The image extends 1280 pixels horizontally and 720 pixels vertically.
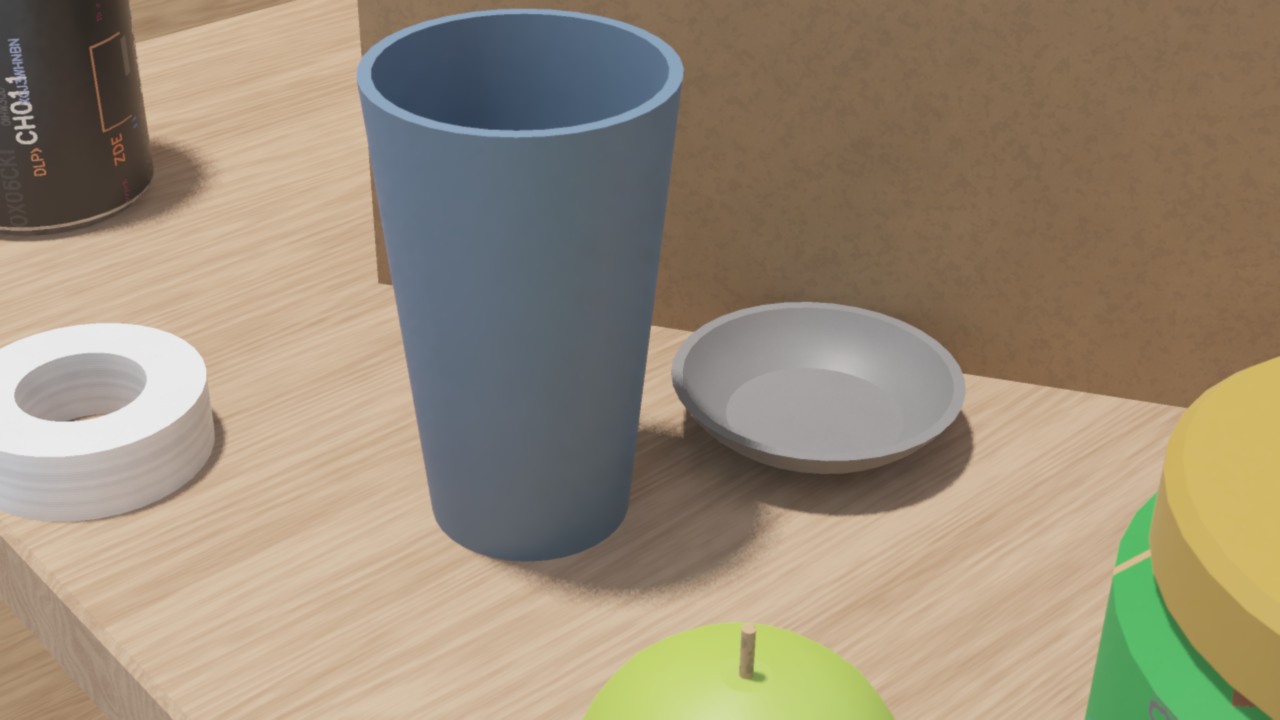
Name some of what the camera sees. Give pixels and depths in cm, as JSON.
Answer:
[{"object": "cup", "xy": [524, 260], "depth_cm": 36.5}, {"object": "bowl", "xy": [818, 386], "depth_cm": 47.5}]

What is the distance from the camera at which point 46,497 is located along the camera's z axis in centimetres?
42.3

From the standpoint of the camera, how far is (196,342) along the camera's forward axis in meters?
0.497

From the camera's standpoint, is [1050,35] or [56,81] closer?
[1050,35]

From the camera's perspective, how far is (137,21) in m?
0.847

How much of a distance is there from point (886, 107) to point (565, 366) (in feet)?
0.410

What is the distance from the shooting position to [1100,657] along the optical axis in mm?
239

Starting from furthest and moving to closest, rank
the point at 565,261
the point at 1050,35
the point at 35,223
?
the point at 35,223 → the point at 1050,35 → the point at 565,261

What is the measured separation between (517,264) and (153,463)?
12.0cm

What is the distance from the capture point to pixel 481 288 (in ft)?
1.215

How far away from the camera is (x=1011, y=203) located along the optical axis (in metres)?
0.459

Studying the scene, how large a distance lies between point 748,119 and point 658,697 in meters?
0.207

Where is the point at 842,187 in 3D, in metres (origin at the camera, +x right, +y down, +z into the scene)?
(0.053, -0.046, 0.470)

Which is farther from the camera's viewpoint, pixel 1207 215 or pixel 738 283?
pixel 738 283

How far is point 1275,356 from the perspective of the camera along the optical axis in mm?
461

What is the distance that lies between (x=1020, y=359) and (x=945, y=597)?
0.098m

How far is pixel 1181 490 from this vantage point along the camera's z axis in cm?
21.9

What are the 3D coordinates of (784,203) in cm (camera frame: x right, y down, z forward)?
(3.9, -4.2, 47.7)
